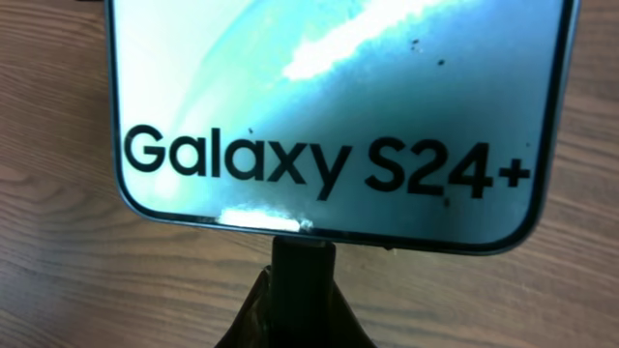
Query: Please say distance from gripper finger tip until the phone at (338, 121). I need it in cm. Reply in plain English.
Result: The gap between the jaw tips and the phone at (338, 121) is about 6.2 cm.
